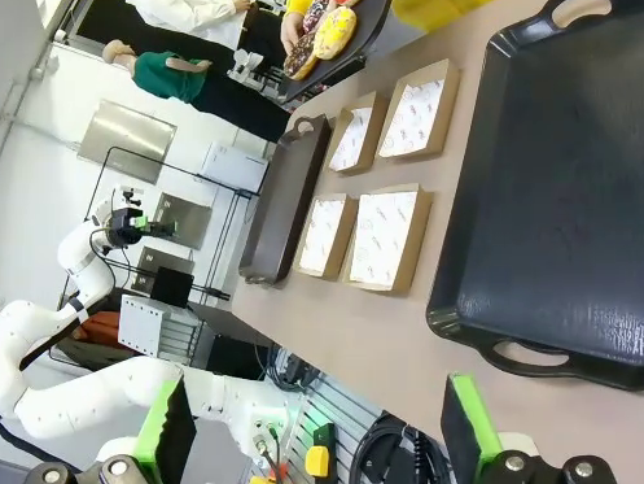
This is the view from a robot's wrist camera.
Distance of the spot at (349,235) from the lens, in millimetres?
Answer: Roughly 781mm.
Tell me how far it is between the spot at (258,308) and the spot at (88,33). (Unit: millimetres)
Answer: Roughly 3935mm.
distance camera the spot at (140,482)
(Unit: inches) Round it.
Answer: Roughly 3in.
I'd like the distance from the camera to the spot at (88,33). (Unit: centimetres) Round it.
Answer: Roughly 370cm.
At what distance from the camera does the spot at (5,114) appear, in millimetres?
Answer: Roughly 3217mm.
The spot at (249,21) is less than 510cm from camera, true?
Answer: Yes.
